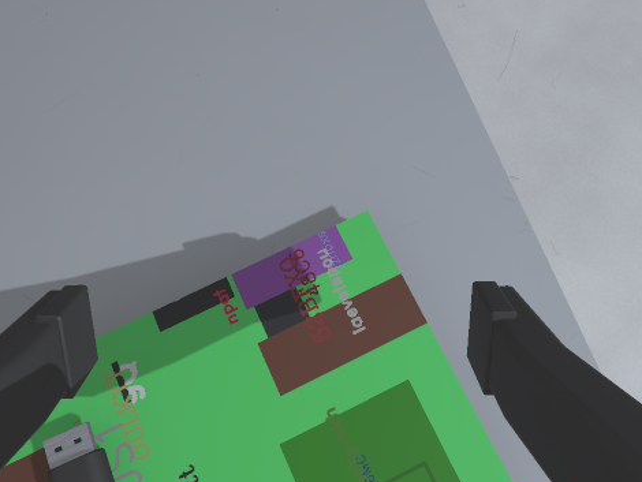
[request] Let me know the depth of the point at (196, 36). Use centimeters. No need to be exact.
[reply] 24 centimeters.
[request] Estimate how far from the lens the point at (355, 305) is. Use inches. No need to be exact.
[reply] 8 inches.
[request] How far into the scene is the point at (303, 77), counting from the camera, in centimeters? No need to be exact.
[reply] 23 centimeters.
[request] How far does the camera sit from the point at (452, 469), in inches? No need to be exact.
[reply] 7 inches.
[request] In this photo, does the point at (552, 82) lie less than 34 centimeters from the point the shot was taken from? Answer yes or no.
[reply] Yes.
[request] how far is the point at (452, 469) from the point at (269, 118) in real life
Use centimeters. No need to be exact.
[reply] 14 centimeters.
